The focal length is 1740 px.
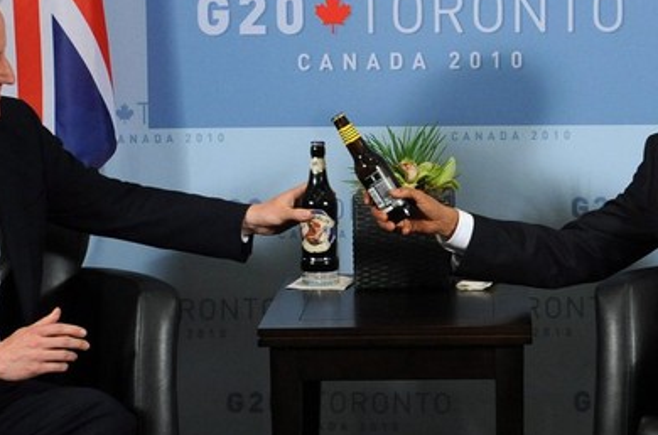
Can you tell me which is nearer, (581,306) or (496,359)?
(496,359)

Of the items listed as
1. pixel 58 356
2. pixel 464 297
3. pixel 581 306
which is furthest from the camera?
pixel 581 306

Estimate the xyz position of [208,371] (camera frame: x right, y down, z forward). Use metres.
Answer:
(-0.31, 0.39, 4.44)

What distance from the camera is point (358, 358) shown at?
338 centimetres

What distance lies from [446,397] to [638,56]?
976 millimetres

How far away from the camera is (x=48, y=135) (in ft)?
11.2

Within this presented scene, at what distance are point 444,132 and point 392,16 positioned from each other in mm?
310

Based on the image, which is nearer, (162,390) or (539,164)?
(162,390)

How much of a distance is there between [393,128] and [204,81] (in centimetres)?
48

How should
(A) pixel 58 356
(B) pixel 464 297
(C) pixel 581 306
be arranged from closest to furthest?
(A) pixel 58 356
(B) pixel 464 297
(C) pixel 581 306

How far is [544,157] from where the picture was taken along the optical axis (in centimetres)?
430

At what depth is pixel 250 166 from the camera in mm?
4339

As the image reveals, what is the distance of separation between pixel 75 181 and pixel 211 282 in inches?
41.8

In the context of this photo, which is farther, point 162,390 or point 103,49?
point 103,49

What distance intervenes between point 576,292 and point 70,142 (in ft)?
4.27

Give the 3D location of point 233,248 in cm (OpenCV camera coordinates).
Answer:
(-19, 6, 345)

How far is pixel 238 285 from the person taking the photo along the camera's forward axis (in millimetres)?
4412

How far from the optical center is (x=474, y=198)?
4.32 metres

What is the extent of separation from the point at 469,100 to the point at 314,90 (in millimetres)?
381

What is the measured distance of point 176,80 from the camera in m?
4.32

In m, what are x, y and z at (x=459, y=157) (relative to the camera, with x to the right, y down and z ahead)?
(0.32, -0.15, 4.30)

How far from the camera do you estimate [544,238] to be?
3492 mm

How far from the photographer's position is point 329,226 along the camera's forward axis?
3708mm
